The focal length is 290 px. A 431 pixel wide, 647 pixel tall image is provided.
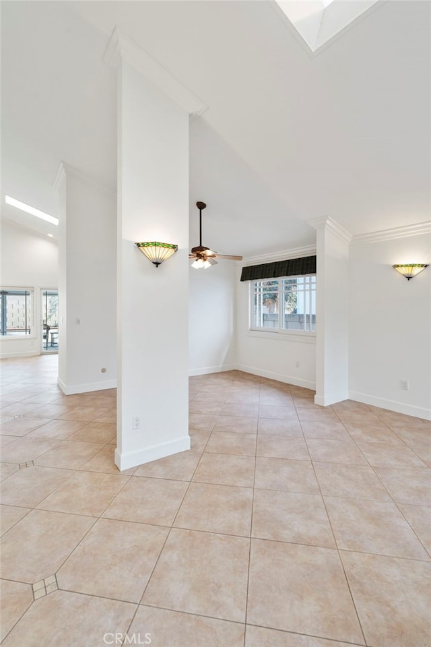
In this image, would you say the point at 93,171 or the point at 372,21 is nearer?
the point at 372,21

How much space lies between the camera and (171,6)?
1960 millimetres

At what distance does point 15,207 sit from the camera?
6566 millimetres

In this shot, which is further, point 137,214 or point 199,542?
point 137,214

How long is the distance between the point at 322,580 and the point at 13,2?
169 inches

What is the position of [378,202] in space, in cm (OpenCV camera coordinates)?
(186, -139, 328)

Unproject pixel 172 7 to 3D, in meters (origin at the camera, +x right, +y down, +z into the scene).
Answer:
(-0.30, -2.17, 1.97)

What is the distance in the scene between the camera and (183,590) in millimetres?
1383

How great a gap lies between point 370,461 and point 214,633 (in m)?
1.94

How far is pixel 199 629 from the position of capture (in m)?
1.21

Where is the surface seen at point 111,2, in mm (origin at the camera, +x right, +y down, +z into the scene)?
(-730, -2251, 2010)

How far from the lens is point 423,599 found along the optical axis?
1.35m

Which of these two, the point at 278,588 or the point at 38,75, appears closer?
the point at 278,588

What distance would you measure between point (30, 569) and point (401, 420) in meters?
3.82

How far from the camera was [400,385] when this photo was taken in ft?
12.3

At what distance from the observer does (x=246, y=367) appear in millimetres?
6266

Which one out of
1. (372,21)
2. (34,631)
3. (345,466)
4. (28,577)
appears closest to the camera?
(34,631)

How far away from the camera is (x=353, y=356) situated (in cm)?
421

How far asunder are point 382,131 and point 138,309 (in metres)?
2.57

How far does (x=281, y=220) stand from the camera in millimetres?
4379

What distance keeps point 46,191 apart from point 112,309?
8.55ft

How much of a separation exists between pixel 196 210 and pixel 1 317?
6.38 meters

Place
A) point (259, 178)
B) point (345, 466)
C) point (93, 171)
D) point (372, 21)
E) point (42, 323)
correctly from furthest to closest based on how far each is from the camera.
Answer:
point (42, 323) > point (93, 171) > point (259, 178) > point (345, 466) > point (372, 21)
